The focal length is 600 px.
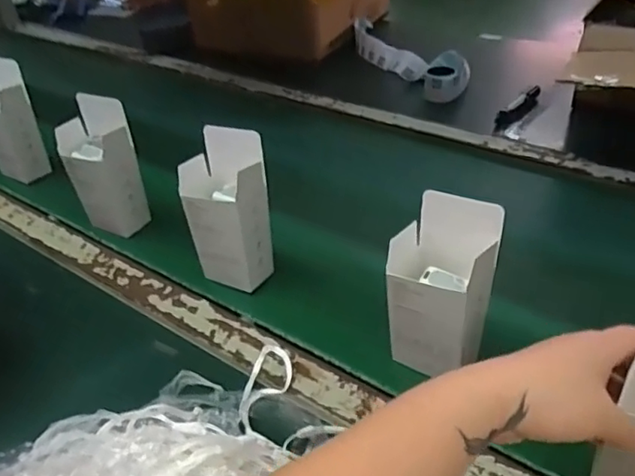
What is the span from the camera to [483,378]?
0.314 metres

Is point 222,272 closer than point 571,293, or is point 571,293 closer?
point 222,272

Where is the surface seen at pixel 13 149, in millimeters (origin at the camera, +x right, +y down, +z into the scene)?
(-401, -116, 790)

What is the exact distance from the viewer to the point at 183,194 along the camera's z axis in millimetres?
569

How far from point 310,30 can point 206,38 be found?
8.58 inches

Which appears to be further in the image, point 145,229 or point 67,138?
point 145,229

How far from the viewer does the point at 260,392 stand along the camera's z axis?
0.492 metres

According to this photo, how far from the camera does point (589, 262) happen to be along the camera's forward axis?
705mm

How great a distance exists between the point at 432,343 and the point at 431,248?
0.074 metres

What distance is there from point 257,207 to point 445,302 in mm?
211

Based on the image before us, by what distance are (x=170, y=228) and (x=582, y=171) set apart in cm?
50.2

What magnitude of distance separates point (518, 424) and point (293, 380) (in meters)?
0.226

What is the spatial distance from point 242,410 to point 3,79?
1.874ft

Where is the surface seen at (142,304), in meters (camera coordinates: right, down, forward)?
(-0.171, 0.065, 0.584)

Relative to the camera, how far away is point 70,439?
1.291 feet

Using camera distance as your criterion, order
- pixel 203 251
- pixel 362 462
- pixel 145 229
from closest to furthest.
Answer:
pixel 362 462
pixel 203 251
pixel 145 229

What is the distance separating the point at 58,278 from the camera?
635 millimetres

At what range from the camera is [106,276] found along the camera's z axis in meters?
0.625

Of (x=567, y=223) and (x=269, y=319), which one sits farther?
(x=567, y=223)

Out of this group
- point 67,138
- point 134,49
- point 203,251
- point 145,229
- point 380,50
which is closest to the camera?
point 203,251

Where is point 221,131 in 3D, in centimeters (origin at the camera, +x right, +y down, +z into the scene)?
(-8.8, -9.7, 54.8)

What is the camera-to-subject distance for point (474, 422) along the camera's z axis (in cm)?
30.1

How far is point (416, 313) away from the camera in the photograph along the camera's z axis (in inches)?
18.21
